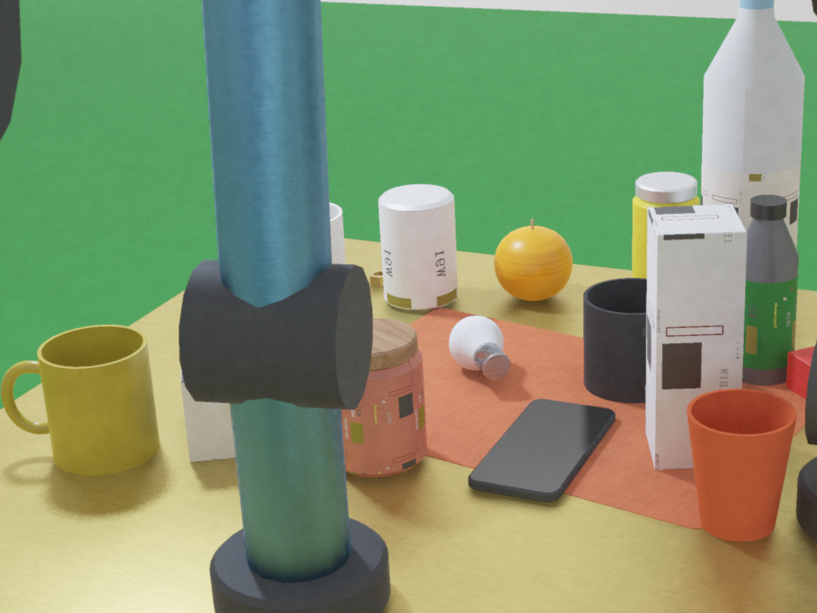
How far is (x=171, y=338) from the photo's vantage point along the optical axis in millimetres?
1482

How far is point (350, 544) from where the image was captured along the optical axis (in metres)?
1.032

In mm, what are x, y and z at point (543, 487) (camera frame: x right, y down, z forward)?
(102, 136, 1156)

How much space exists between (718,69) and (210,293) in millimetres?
607

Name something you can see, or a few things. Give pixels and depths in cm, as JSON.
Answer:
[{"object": "bulb", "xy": [479, 347], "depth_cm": 133.8}, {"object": "jar", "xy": [388, 406], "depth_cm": 117.3}]

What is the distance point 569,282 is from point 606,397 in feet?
0.909

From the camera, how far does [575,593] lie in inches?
40.84

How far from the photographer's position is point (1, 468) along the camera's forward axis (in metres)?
1.248

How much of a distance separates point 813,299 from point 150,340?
25.31 inches

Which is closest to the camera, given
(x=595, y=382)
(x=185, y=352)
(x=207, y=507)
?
(x=185, y=352)

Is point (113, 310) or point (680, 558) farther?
point (113, 310)

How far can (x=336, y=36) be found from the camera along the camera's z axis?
5833 mm

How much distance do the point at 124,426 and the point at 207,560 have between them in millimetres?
171

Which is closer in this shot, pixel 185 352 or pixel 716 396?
pixel 185 352

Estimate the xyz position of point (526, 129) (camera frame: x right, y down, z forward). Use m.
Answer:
(0.345, -0.518, 4.506)

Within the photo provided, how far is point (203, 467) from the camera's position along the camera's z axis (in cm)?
123.3

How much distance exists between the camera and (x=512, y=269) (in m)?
1.490

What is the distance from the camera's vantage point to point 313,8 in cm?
90.1
